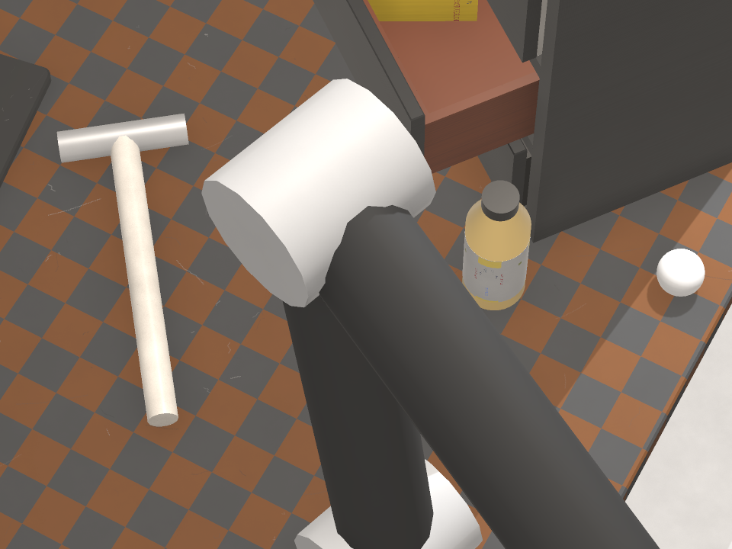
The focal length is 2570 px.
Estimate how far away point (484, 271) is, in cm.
208.4
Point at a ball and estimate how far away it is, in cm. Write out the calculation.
Pixel: (680, 272)
Opposite edges: (663, 255), (697, 289)
Span in the image = √((697 - 663)² + (289 - 255)²) = 48 px
Real span ≈ 3.9 cm
Depth = focal length × real span / span in the image = 2570 × 3.9 / 48 = 208.8 cm
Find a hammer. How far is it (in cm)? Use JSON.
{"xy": [137, 240], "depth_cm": 214.5}
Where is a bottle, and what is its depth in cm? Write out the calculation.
Pixel: (496, 247)
Opposite edges: (464, 242), (529, 248)
Span in the image = √((529 - 464)² + (248 - 242)²) = 65 px
Real span ≈ 5.2 cm
Depth = focal length × real span / span in the image = 2570 × 5.2 / 65 = 205.6 cm
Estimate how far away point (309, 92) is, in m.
2.24
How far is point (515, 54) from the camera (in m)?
2.09
